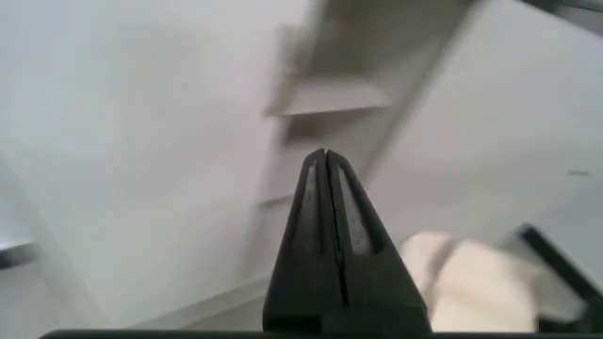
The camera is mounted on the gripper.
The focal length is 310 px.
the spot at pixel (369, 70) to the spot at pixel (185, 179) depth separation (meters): 0.066
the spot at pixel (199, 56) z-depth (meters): 0.283
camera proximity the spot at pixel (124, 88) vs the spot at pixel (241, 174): spot at pixel (124, 88)
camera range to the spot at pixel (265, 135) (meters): 0.390
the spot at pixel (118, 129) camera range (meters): 0.280
